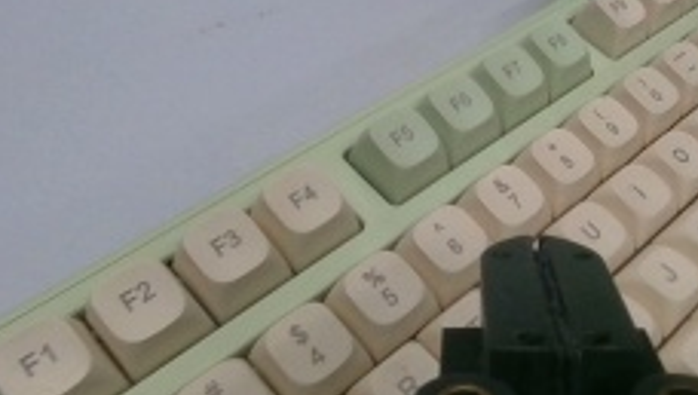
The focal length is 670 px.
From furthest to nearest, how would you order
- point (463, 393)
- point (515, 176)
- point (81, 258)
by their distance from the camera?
point (81, 258) > point (515, 176) > point (463, 393)

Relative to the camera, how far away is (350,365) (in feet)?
0.424

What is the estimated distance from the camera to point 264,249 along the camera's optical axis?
0.140 meters

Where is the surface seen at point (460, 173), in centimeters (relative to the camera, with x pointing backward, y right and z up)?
(-16.3, 2.8, 0.6)

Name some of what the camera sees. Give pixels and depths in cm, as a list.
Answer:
- keyboard (671,117): 17.3 cm

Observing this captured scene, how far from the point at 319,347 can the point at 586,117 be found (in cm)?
9.1

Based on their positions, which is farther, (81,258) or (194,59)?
(194,59)

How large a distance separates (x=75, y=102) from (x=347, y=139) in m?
0.100

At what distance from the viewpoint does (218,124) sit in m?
0.217

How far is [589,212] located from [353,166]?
5.8 centimetres

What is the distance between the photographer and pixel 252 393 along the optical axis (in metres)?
0.124

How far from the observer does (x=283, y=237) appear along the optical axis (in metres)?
0.144

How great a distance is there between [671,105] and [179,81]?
0.152 m

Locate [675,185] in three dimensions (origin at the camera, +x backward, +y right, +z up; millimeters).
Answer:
(-160, 83, 4)

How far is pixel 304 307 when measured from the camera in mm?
133

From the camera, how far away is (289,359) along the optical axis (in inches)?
5.02

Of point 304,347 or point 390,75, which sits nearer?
point 304,347

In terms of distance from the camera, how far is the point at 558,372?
0.072 metres
